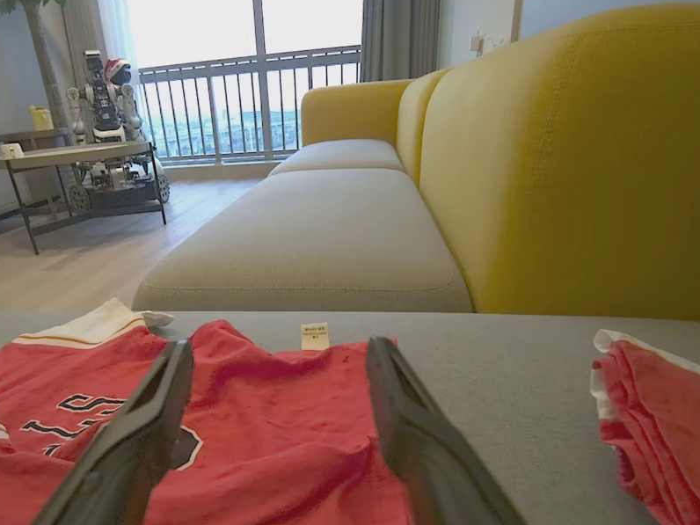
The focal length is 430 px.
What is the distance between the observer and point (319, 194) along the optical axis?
1.145 m

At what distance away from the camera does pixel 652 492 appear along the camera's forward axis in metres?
0.236

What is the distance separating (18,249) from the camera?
193.5 cm

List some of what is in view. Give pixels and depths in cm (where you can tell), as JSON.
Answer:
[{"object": "jersey", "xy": [254, 465], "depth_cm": 22.8}, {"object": "small label", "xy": [314, 335]}, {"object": "yellow backrest", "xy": [589, 165], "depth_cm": 51.4}, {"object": "grey cushion", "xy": [499, 368], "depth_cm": 38.0}]

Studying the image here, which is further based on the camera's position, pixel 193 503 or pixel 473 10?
pixel 473 10

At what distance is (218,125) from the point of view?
3.495 meters

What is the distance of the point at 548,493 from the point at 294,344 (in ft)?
0.740

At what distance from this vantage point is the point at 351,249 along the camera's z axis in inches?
29.63

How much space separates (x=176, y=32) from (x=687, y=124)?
3735 millimetres

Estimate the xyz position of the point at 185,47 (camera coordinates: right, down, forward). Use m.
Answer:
(-1.319, -1.737, 3.359)

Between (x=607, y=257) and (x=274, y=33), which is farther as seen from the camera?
(x=274, y=33)

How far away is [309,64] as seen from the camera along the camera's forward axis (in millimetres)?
3370

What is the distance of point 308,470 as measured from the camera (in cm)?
23.0

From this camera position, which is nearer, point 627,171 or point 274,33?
point 627,171

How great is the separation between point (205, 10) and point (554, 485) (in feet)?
12.721

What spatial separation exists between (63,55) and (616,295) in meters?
3.808

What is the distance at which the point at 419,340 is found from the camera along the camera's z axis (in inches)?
16.69

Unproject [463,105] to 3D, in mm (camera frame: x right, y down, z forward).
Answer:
(209, -298, 882)
